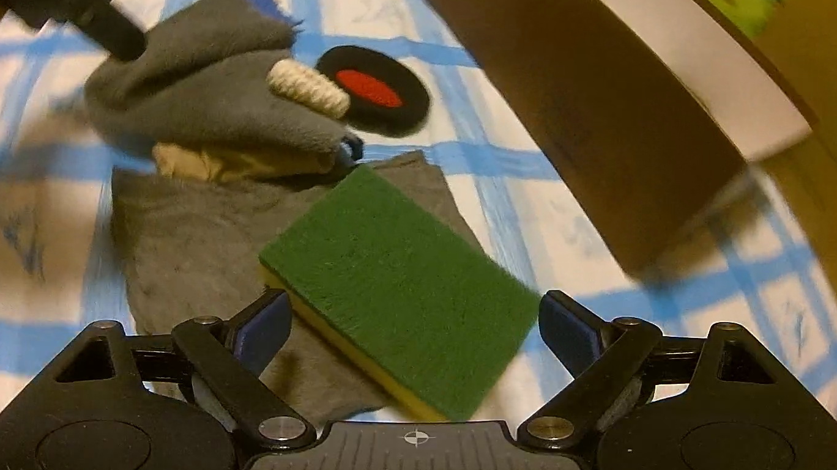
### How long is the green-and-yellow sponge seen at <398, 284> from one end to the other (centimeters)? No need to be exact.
roughly 11 centimeters

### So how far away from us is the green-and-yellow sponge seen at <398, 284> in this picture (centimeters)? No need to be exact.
roughly 19 centimeters

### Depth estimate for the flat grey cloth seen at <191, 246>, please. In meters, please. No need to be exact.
roughly 0.21 meters

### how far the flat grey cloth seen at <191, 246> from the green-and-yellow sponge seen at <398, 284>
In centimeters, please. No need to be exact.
roughly 11 centimeters

